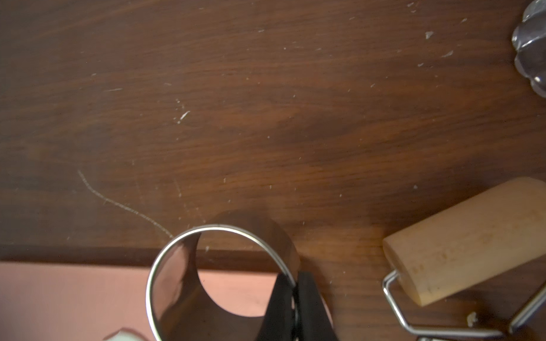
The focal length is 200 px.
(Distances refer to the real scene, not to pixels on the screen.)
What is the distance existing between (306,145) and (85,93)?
253 mm

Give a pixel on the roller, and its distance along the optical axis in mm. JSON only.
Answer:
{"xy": [471, 237], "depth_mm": 106}

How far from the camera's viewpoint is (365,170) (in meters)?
0.162

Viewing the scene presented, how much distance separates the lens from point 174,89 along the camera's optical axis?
213mm

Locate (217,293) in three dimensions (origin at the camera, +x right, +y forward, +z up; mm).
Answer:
(-46, 168, -96)

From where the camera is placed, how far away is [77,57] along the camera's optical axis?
0.247m

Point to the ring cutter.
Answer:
(166,286)

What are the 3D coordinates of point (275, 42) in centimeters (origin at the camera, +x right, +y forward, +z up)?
(0.3, 19.7, 11.8)

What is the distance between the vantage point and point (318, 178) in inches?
6.63

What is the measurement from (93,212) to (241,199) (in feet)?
0.505

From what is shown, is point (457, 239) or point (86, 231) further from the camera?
point (86, 231)

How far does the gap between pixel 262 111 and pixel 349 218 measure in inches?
4.64

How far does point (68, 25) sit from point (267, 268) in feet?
1.163

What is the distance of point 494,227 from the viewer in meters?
0.104

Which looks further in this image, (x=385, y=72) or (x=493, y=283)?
(x=385, y=72)

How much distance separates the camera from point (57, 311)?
197 millimetres

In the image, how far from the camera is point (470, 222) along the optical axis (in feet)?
0.359

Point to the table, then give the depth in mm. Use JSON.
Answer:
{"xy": [268, 83], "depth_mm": 192}

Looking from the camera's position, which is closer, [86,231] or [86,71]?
[86,231]

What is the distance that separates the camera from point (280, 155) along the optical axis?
17.8 cm
